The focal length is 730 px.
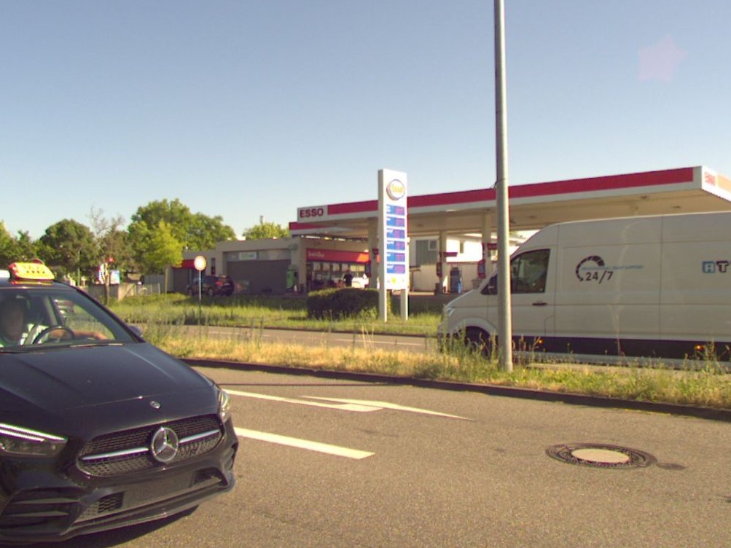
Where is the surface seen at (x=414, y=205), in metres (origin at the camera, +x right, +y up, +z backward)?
(2.61, 3.71, -40.52)

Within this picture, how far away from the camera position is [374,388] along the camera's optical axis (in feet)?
32.3

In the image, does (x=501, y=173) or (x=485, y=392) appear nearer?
(x=485, y=392)

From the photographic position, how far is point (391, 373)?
34.3 ft

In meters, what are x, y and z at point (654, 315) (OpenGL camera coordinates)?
(4.18, -0.58, -11.01)

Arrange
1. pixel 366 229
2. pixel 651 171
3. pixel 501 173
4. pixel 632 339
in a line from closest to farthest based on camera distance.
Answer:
pixel 501 173 → pixel 632 339 → pixel 651 171 → pixel 366 229

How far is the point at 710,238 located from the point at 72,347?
9112mm

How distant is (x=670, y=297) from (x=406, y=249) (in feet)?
71.9

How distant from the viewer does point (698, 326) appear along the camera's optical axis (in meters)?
10.7

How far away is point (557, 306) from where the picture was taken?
11.9 meters

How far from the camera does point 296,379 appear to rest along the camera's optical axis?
10.8 meters

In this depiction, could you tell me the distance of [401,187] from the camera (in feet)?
106

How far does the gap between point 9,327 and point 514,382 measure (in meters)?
6.13

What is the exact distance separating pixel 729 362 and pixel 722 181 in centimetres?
2743

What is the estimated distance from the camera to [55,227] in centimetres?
7065

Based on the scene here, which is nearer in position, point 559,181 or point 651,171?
point 651,171

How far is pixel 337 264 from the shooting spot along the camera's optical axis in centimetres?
5841

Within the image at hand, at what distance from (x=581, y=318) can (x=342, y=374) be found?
388 cm

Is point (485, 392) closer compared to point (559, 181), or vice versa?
point (485, 392)

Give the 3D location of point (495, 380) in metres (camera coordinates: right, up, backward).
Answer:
(1.66, -1.33, -9.58)

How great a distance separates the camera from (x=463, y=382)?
9.66 metres

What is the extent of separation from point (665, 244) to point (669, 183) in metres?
23.6

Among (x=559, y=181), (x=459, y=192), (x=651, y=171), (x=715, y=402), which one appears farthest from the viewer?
(x=459, y=192)
